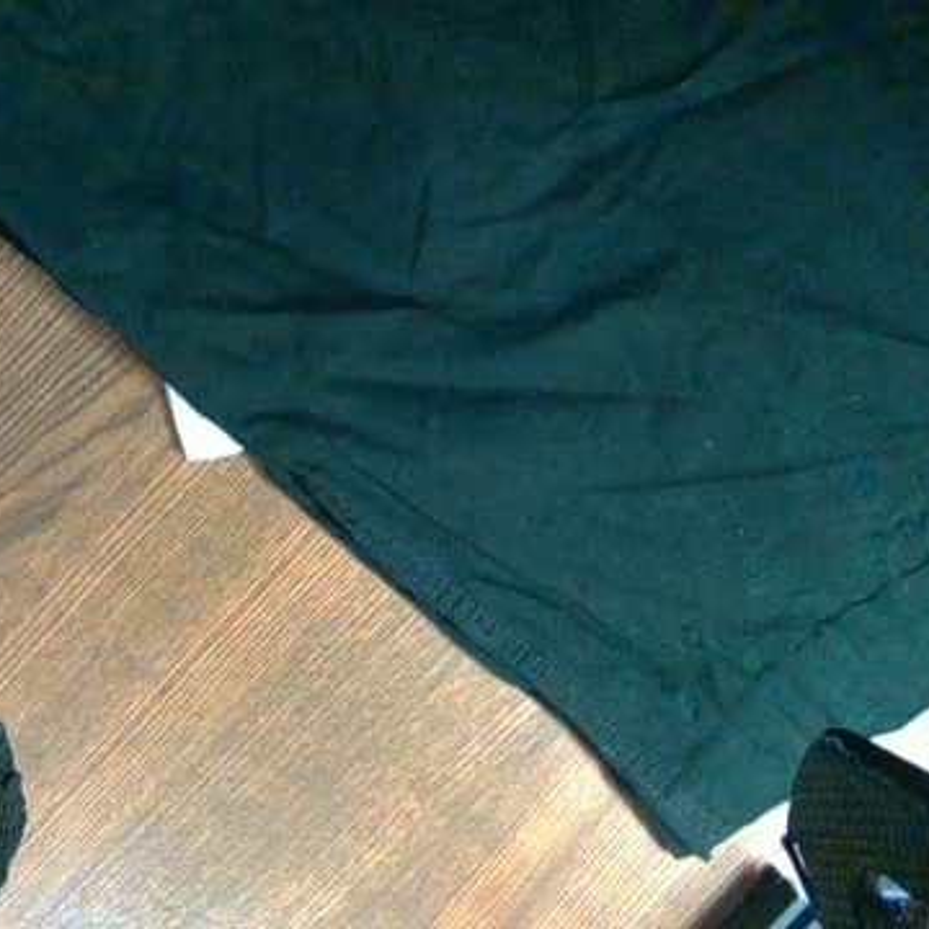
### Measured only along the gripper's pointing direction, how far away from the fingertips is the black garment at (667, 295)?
The black garment at (667, 295) is 236 mm ahead.

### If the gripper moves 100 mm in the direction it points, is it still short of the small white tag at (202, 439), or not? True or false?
True.

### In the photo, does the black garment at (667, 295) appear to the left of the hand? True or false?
False.

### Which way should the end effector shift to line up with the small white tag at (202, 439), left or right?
The small white tag at (202, 439)? left.

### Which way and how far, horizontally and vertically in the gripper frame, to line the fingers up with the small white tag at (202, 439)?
It's 75 mm to the left and 48 mm down.

